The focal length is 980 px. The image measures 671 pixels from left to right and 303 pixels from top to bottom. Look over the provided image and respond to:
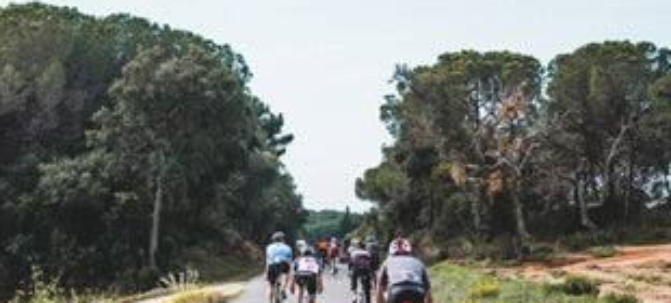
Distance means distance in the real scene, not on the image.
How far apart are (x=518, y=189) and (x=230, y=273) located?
27.5 metres

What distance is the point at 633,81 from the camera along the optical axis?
7459cm

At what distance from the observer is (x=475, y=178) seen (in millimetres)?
54056

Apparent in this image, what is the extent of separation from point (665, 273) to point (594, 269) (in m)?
4.58

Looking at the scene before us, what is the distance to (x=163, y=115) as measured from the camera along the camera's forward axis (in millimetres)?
54168

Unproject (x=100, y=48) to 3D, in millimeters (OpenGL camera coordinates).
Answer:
(-14846, 6492, -61226)

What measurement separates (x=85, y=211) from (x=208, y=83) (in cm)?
982

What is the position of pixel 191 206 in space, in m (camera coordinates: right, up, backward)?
(-8.72, -3.34, -58.78)

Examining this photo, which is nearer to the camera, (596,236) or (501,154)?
(501,154)

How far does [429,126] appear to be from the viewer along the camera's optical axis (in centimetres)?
5609

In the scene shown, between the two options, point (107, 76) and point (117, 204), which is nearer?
point (117, 204)

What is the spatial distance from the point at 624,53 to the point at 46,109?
43.5 metres

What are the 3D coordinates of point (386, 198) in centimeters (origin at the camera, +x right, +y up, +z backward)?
(396, -367, -7739)

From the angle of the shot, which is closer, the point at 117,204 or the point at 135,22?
the point at 117,204

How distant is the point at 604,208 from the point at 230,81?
106ft

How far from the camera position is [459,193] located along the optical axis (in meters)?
59.2

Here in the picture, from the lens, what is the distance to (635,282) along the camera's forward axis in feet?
117

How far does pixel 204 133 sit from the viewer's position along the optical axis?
55954 millimetres

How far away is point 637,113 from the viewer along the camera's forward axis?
74589 millimetres

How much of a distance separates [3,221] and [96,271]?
6.49 meters

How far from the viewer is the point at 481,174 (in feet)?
181
